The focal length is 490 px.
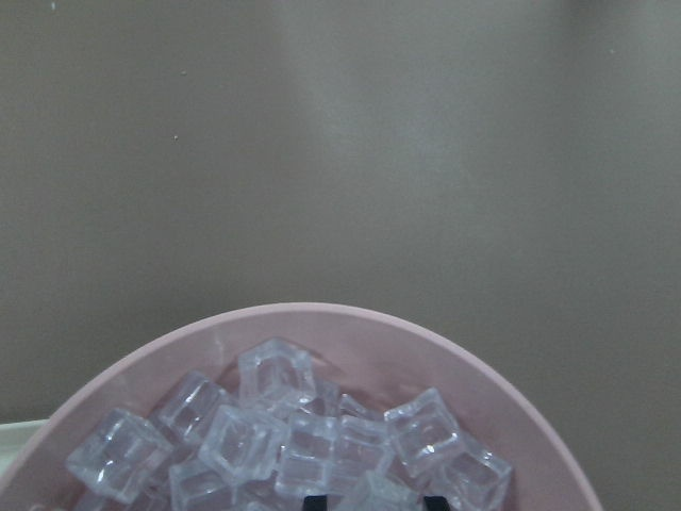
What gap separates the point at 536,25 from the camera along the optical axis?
16.44 inches

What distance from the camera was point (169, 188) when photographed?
1.010 ft

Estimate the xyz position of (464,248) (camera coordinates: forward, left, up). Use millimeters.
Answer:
(313, -78, 6)

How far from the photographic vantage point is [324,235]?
12.04 inches

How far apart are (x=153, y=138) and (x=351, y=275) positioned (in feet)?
0.52

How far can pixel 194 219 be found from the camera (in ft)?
0.99

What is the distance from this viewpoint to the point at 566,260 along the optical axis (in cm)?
31.7

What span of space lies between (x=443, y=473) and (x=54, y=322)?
211mm

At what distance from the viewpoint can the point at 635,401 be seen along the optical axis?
0.28 meters

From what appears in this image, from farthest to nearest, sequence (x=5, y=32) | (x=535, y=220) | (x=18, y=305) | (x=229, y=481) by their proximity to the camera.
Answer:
(x=5, y=32) > (x=535, y=220) > (x=18, y=305) > (x=229, y=481)

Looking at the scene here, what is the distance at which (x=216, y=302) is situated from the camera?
27.9 cm

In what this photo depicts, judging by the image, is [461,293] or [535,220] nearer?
[461,293]

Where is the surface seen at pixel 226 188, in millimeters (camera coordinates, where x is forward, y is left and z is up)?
(312, 73, 44)

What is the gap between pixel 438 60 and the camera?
386 mm

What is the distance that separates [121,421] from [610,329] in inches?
10.68

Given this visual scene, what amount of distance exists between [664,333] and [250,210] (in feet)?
0.87

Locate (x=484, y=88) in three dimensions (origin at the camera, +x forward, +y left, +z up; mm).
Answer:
(377, -109, 129)

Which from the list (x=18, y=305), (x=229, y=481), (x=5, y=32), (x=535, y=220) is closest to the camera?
(x=229, y=481)

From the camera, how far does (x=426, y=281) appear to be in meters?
0.30

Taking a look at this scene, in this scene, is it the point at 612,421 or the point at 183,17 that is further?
the point at 183,17

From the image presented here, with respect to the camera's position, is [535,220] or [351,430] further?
[535,220]

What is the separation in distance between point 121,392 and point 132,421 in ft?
0.04

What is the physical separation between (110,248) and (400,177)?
0.19 metres
